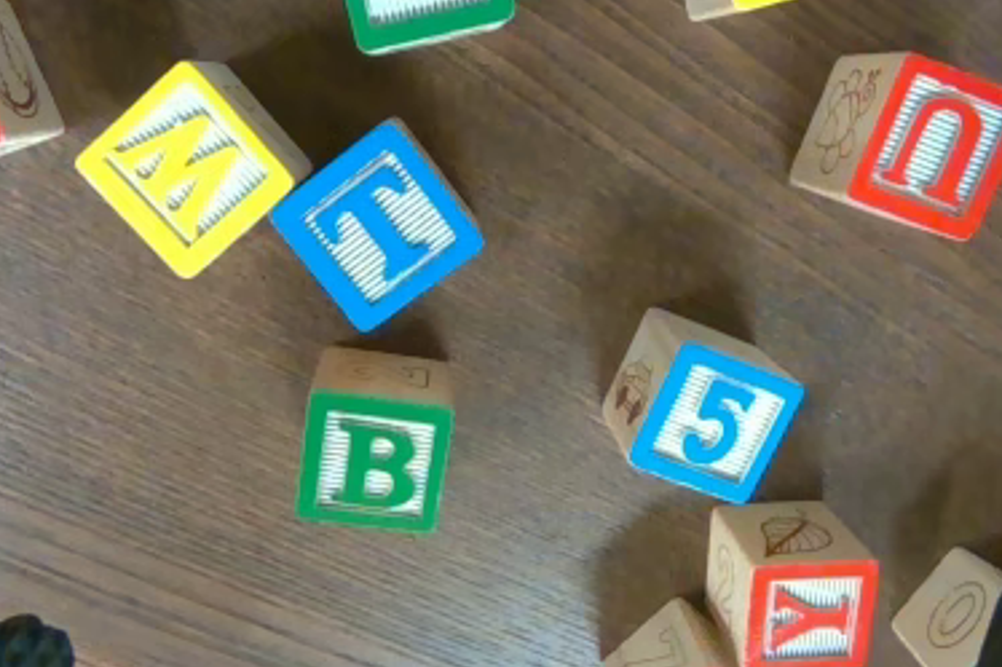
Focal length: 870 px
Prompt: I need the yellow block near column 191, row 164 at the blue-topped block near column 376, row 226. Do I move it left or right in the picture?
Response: right

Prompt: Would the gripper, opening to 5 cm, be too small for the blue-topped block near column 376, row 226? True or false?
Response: False.

